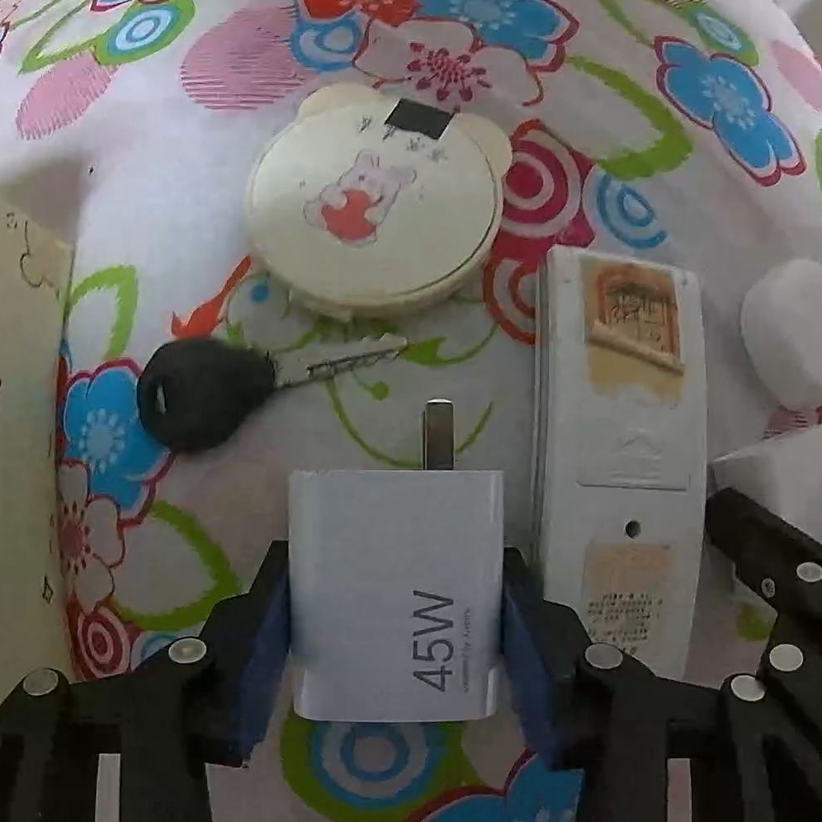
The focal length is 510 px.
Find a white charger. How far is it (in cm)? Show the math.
Pixel: (396, 569)
Edges: (290, 562), (502, 562)
Size in pixels = 502 - 290 = 212 px
True size ≈ 4.4 cm
Distance from the camera = focal length × true size / size in pixels = 510 × 4.4 / 212 = 10.6 cm
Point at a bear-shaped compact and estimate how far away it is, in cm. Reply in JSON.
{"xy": [374, 200], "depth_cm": 13.0}
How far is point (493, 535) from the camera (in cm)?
10.1
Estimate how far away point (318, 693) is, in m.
0.097
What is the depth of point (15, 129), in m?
0.146
